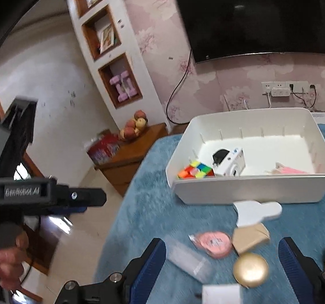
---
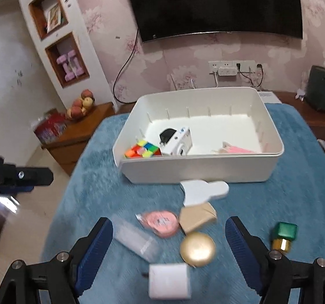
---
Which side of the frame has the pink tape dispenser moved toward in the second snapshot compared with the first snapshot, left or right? left
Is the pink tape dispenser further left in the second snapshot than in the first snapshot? yes
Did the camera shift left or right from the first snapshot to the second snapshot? right
